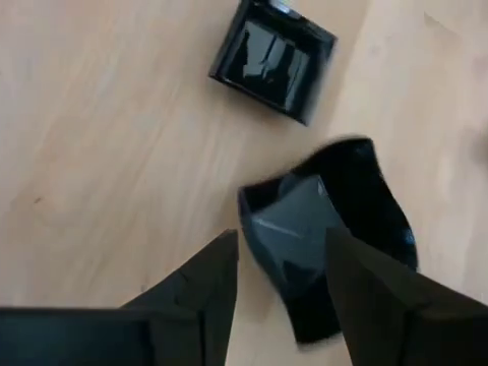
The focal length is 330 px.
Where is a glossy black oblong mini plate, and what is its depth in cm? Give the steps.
Pixel: (270, 61)
Opposite edges: (227, 35), (321, 77)
Apparent span = √((321 − 227)² + (77 − 35)²) = 103 px
True span ≈ 6.1 cm
Distance from the camera = focal length × true span / apparent span = 330 × 6.1 / 103 = 19.5 cm
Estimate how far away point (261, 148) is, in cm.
19.3
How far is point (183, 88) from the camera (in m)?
0.18
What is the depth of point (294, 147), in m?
0.20
